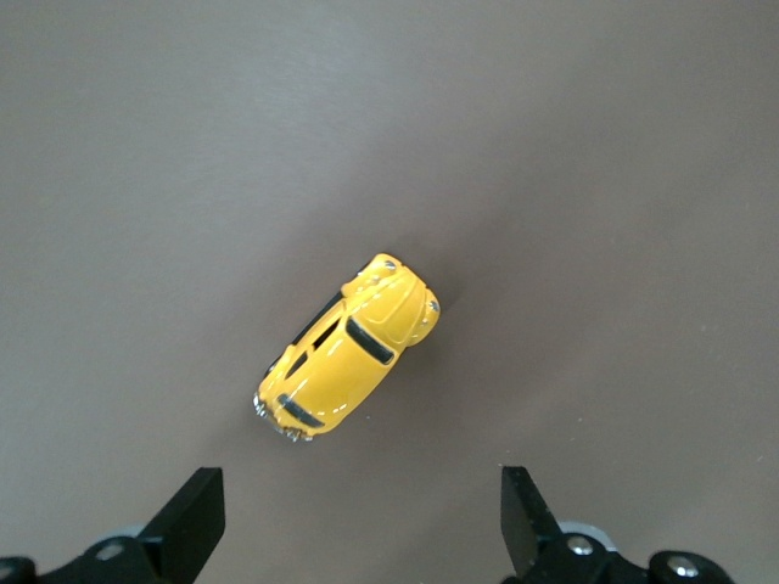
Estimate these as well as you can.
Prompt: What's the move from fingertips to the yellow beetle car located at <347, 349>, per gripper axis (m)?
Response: The move that takes the tool tip to the yellow beetle car located at <347, 349>, in its own frame, is 0.011 m to the left, 0.032 m up and 0.062 m forward.

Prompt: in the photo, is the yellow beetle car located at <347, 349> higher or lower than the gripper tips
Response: The yellow beetle car located at <347, 349> is higher in the photo.

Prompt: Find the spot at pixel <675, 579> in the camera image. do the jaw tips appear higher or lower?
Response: In the camera image, the jaw tips appear higher than the spot at pixel <675, 579>.

